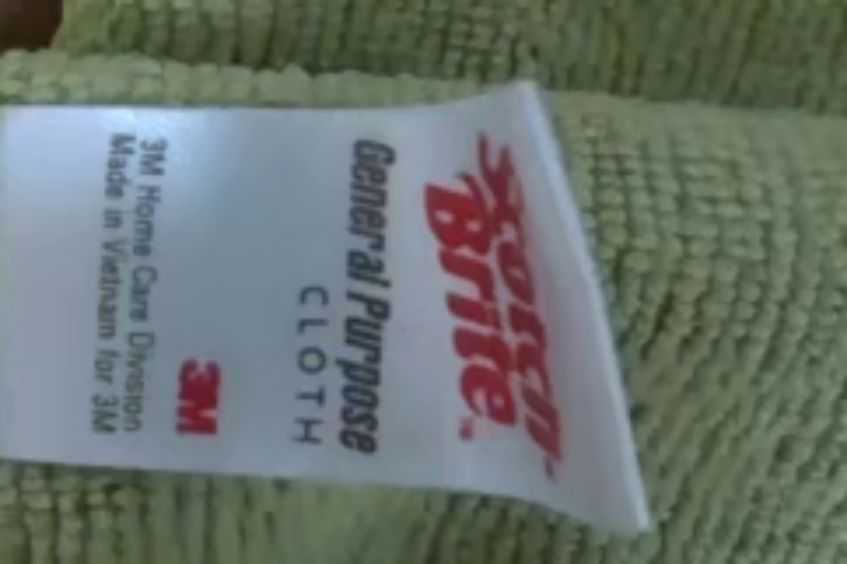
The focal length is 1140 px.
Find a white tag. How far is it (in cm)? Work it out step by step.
Pixel: (295, 303)
Opposite edges: (318, 110), (318, 478)
Span in pixels = 478 - 110 = 368 px
Actual span ≈ 2.6 cm
Depth = focal length × actual span / span in pixels = 1140 × 2.6 / 368 = 8.1 cm
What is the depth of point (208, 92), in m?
0.080
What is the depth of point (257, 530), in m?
0.082
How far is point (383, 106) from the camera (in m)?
0.081
